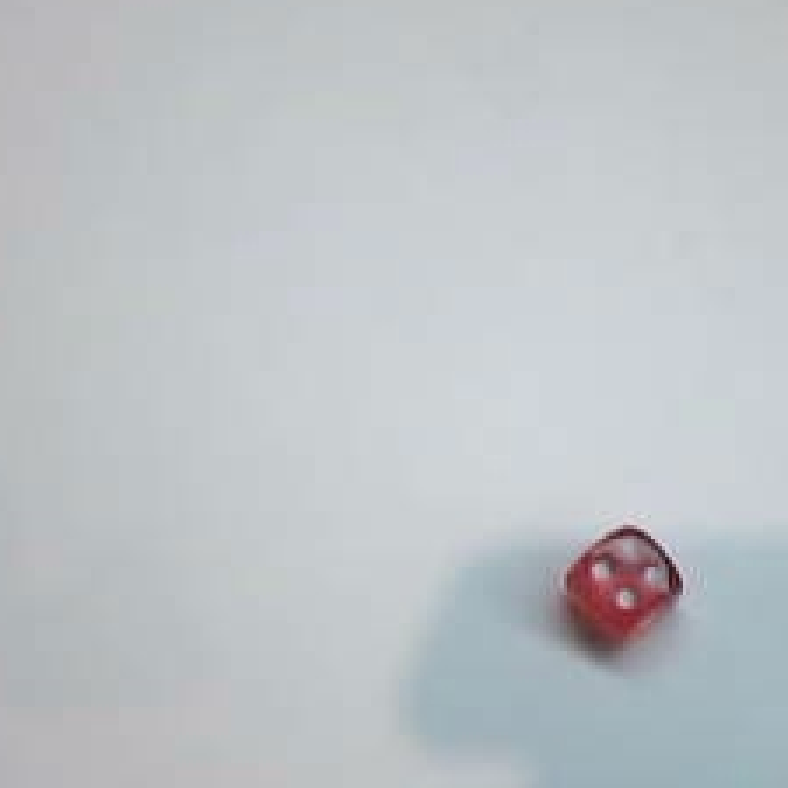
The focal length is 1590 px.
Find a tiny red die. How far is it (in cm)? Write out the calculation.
Pixel: (618, 583)
Endpoints: (582, 552), (656, 626)
Apparent size = √((656 − 582)² + (626 − 552)²) = 105 px
True size ≈ 1.4 cm
Depth = focal length × true size / apparent size = 1590 × 1.4 / 105 = 21.2 cm
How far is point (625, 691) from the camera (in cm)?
21.5
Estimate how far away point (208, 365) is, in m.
0.23
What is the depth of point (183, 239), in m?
0.24
